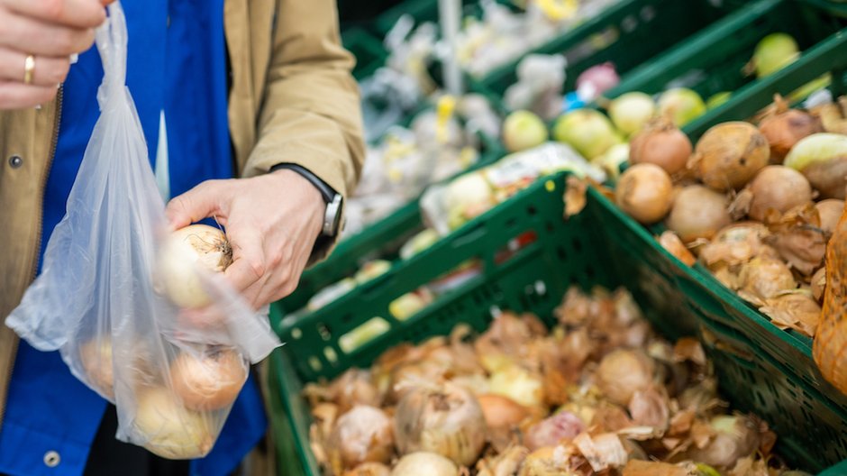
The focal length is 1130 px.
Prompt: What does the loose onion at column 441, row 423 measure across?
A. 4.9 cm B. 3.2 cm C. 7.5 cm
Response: C.

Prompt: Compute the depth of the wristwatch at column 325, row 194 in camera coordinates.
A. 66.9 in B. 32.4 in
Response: B.

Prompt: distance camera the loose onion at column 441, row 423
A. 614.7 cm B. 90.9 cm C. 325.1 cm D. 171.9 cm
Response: B.

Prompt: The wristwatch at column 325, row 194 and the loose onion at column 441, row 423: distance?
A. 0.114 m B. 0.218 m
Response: B.

